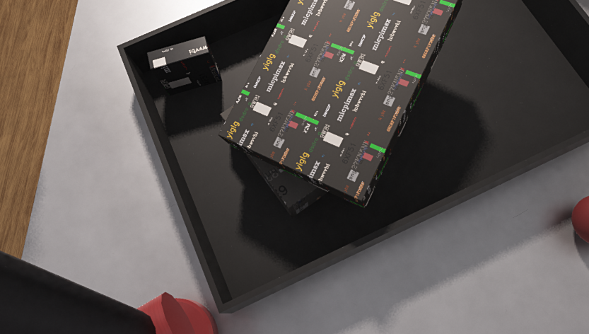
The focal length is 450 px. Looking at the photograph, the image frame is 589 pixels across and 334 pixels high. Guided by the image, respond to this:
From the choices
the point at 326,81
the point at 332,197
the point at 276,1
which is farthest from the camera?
the point at 276,1

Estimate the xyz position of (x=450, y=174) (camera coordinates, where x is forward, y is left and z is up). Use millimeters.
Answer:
(631, -218, -10)

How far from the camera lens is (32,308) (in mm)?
288

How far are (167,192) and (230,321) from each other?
0.202m

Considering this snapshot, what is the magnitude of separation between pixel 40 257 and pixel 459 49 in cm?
68.3

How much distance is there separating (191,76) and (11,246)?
4.274 feet

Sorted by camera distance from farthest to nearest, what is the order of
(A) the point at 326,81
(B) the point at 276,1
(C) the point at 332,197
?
(B) the point at 276,1 → (C) the point at 332,197 → (A) the point at 326,81

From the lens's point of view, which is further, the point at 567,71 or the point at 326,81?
the point at 567,71

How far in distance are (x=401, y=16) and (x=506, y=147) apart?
247 mm

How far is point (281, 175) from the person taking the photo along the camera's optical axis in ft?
1.913

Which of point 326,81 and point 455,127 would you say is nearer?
point 326,81

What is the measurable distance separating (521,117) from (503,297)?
0.255 m

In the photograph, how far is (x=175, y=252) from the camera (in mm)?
628

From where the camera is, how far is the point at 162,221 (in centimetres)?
64.3

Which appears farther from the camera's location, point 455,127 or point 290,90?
point 455,127

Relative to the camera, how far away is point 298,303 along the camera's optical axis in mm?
596

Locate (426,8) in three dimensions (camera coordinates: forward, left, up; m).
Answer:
(0.542, -0.158, 0.190)

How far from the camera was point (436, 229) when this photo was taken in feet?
2.009

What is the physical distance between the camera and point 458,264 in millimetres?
597

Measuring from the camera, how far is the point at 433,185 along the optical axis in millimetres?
628

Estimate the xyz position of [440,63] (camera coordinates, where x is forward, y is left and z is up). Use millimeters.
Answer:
(685, -220, 156)

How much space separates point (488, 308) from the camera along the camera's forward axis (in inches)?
22.74

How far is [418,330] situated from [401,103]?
28.7 centimetres
